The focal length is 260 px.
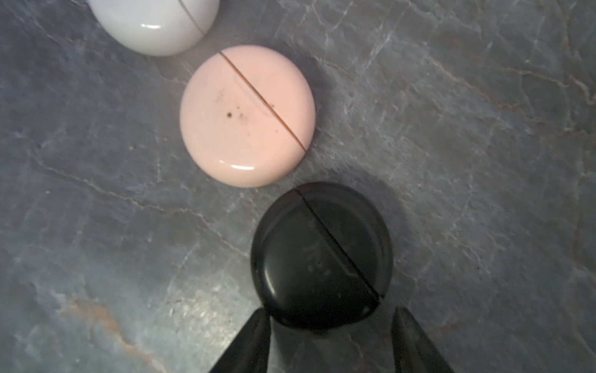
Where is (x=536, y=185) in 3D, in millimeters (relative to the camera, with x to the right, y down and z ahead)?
(95, 0, 93)

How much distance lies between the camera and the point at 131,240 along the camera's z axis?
0.391 ft

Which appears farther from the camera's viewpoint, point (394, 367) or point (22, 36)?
point (22, 36)

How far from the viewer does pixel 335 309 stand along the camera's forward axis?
8.6 centimetres

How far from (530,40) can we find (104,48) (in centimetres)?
18.7

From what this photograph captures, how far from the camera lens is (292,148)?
0.09 metres

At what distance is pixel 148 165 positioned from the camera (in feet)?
0.39

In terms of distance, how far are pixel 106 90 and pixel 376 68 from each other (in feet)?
0.39

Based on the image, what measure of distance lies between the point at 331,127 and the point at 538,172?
0.09 meters

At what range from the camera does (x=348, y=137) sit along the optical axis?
10.7 cm

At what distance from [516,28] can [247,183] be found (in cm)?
12.7

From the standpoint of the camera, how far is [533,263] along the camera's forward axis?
0.09 metres

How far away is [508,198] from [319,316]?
0.09 meters

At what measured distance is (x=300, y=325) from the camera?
0.09m

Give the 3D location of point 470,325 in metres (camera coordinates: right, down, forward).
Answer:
(0.066, 0.050, 0.095)

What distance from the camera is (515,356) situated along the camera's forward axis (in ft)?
0.30

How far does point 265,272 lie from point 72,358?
0.09 metres

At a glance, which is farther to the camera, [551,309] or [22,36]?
[22,36]

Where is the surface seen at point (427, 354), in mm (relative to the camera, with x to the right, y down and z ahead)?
(35, 42, 68)

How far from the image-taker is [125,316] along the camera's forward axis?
0.12m
